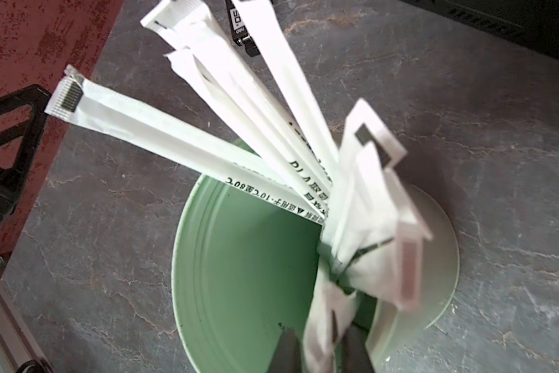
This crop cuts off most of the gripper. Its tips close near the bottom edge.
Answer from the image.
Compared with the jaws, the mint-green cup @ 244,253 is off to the left.
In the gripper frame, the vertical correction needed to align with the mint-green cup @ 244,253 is 2 inches down.
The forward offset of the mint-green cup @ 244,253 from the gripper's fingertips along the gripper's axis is 4 inches.
